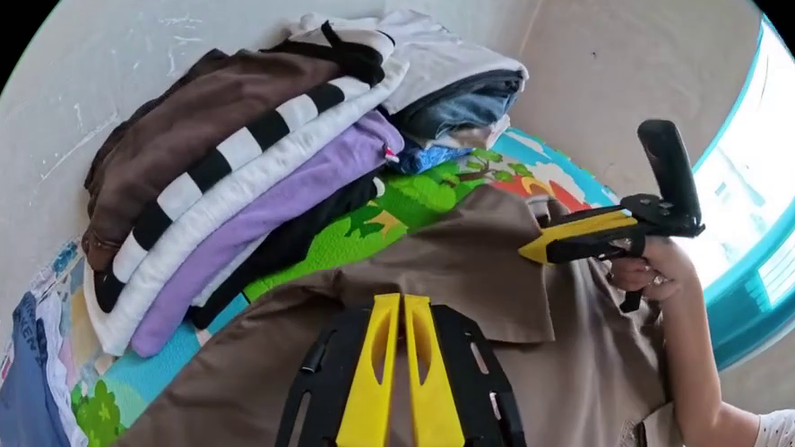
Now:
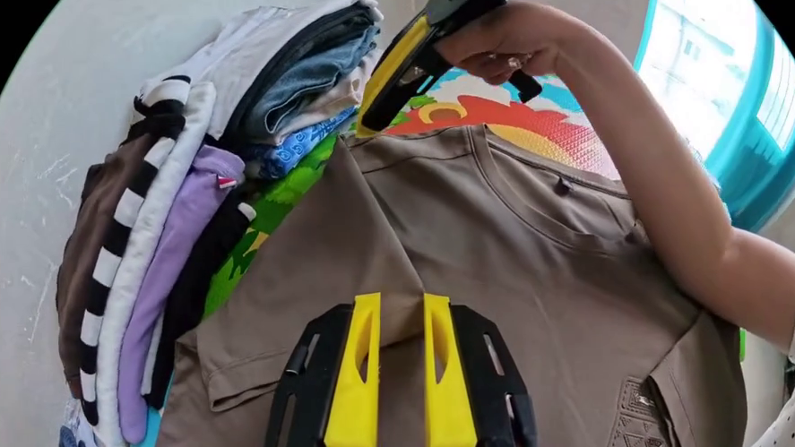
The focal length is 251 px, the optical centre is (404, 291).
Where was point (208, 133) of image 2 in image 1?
[383, 103]
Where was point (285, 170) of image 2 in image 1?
[417, 171]
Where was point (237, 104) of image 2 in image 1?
[420, 97]
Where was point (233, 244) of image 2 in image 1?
[355, 207]
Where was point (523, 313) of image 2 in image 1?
[578, 350]
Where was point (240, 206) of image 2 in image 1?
[375, 179]
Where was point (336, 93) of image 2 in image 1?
[477, 134]
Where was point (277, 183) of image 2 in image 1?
[402, 177]
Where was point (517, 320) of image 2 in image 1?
[574, 353]
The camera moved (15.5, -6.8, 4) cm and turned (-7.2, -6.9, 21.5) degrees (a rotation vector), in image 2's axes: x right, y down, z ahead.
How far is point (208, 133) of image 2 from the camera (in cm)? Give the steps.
Same point in image 1: (383, 103)
Lens distortion: too large to triangulate
Depth ≈ 22.4 cm
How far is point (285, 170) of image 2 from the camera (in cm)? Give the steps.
Same point in image 1: (417, 171)
Lens distortion: too large to triangulate
Depth ≈ 31.6 cm
